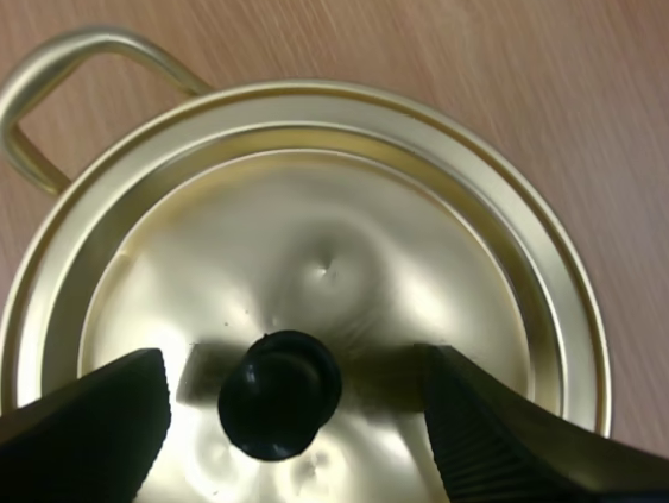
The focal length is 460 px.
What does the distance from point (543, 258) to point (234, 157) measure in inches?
3.70

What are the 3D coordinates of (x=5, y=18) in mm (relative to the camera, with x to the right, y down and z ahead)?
(-154, -109, 217)

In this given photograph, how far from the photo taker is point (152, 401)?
0.408 ft

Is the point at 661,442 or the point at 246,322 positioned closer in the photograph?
the point at 246,322

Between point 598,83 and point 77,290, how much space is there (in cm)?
21.4

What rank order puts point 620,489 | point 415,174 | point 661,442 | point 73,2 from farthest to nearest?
1. point 73,2
2. point 661,442
3. point 415,174
4. point 620,489

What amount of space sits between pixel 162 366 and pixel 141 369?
11mm

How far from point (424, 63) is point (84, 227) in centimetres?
14.9

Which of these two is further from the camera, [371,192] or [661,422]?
[661,422]

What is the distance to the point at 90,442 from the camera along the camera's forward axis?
0.318 ft

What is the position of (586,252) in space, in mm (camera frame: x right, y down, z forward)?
(106, 1, 191)

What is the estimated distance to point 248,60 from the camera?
0.207 m

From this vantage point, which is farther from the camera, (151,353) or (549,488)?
(151,353)

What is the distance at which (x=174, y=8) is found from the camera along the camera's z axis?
21.0 centimetres

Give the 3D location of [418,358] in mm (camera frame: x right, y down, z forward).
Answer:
(25, 32, 136)

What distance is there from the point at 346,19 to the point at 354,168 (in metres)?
0.102

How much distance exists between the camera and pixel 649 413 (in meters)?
0.187

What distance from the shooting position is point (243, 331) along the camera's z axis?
0.141 meters

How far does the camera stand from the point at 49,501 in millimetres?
84

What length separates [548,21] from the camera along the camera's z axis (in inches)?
7.66

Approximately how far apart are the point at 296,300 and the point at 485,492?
0.241 ft

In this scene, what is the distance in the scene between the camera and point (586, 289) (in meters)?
0.123

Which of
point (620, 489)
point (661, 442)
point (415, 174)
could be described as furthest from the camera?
point (661, 442)
